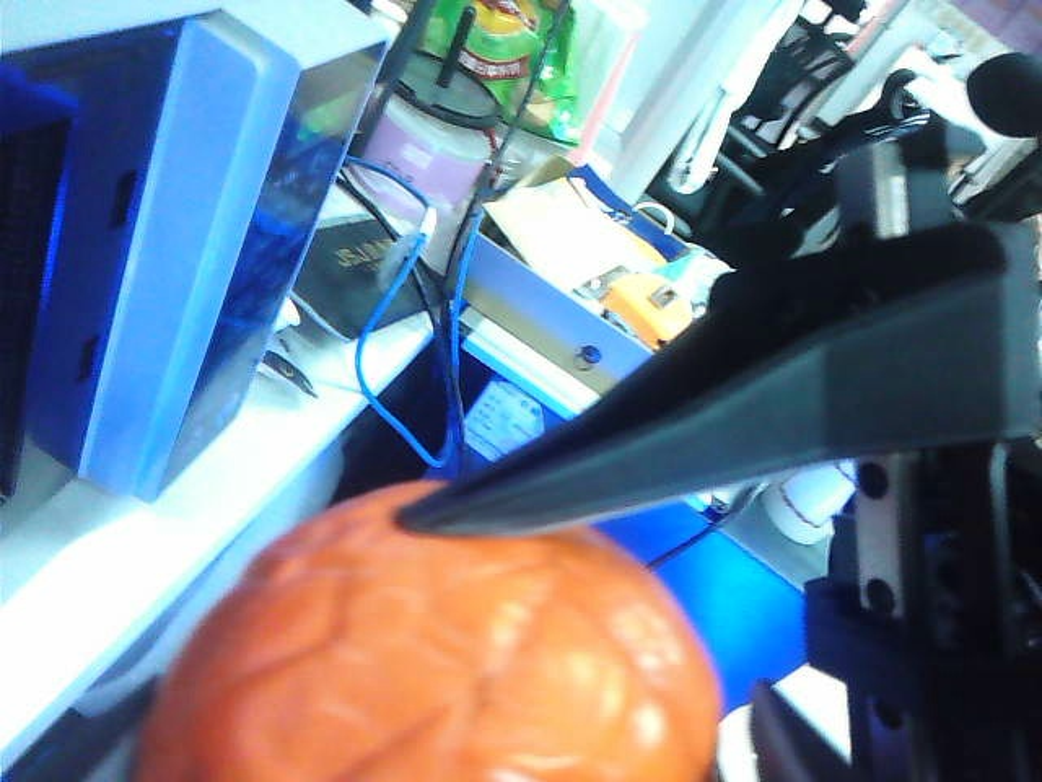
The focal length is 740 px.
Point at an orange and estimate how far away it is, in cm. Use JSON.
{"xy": [432, 644], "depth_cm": 7.7}
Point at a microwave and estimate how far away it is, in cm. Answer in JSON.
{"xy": [155, 245], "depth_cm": 27.5}
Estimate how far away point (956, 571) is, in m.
0.123
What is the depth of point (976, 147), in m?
0.127
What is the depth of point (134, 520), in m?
0.374
